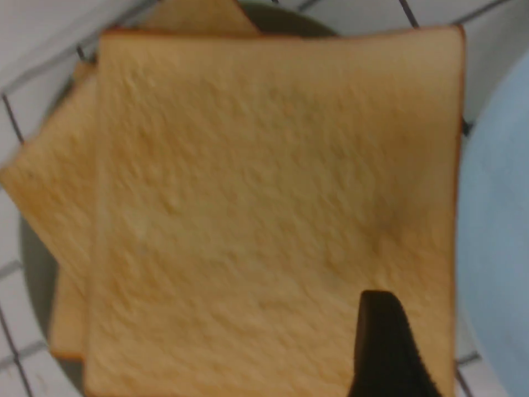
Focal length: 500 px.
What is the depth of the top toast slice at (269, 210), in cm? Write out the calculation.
Real span ≈ 12.5 cm
Opposite edges: (96, 210), (453, 212)
Span in the image = √((453 − 96)² + (212 − 210)²) = 357 px
Distance = focal length × real span / span in the image = 500 × 12.5 / 357 = 17.5 cm
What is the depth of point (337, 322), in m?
0.17
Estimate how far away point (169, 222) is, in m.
0.18
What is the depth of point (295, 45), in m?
0.18
